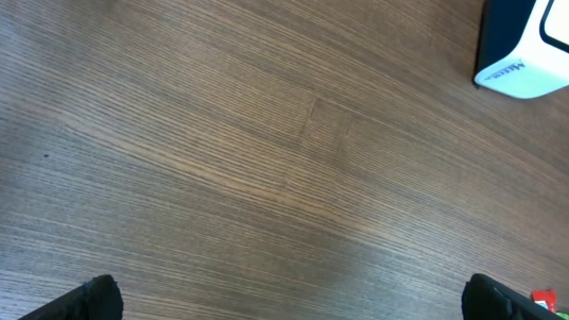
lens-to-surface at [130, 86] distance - 24.8 centimeters.
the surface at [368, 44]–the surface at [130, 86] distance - 20.4 centimeters.
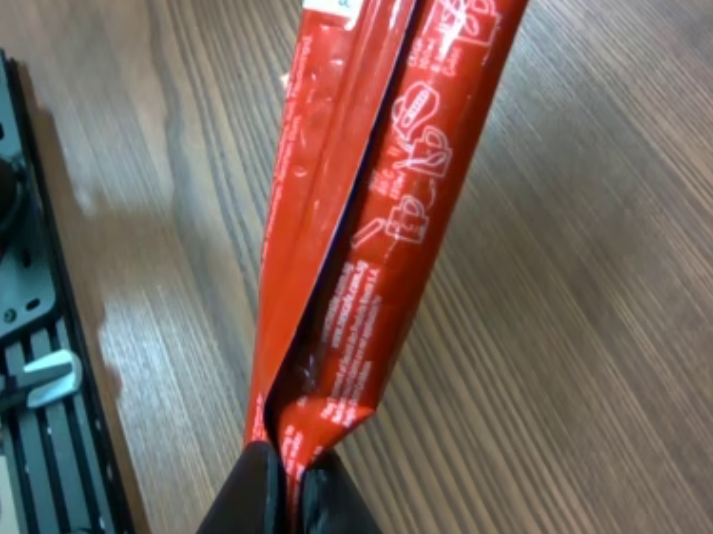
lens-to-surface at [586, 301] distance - 33.2 centimeters.
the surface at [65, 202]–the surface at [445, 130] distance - 40.5 centimeters.
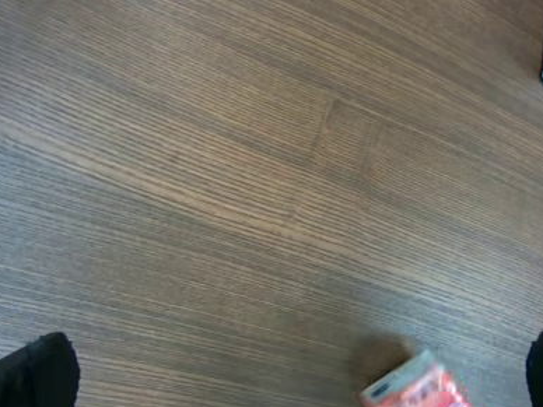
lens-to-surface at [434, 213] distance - 30.7 centimeters.
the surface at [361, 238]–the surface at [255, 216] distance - 7.2 centimeters.
